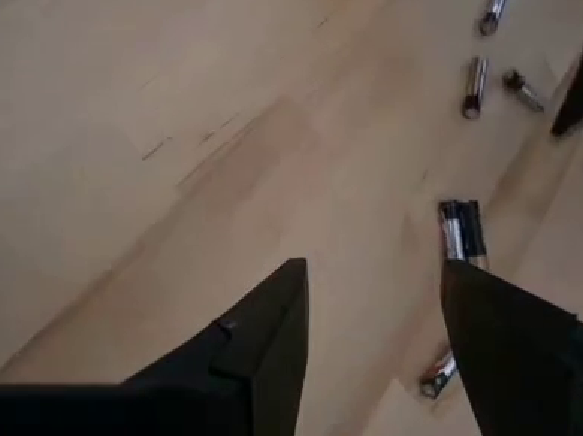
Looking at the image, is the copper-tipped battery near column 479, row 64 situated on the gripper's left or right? Right.
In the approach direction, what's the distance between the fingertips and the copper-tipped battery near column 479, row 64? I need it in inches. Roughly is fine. 9 inches.
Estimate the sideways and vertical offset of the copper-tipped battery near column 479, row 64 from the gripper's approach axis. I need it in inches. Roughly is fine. Right 3 inches; up 1 inch.
